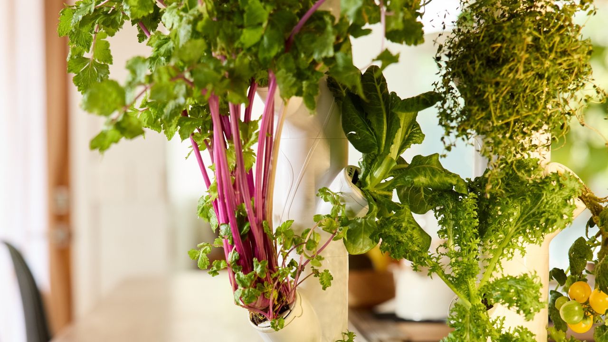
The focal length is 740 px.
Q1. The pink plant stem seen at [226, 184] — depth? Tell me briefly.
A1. The pink plant stem seen at [226, 184] lies at roughly 82.5 cm from the camera.

